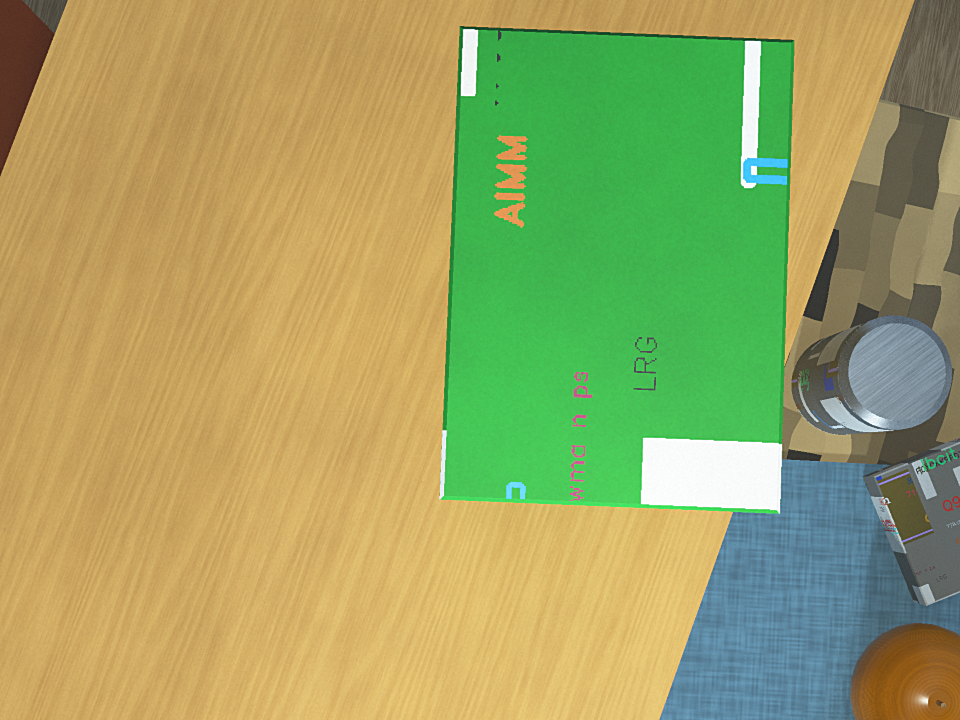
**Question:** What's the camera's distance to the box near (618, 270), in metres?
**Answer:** 0.348 metres

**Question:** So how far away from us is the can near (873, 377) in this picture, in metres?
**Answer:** 0.836 metres

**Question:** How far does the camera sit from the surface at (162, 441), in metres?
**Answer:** 0.510 metres

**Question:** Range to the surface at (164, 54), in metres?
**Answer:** 0.517 metres

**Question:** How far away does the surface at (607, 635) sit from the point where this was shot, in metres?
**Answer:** 0.507 metres

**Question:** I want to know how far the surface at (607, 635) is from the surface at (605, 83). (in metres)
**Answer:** 0.205 metres

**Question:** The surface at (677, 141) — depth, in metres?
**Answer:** 0.349 metres

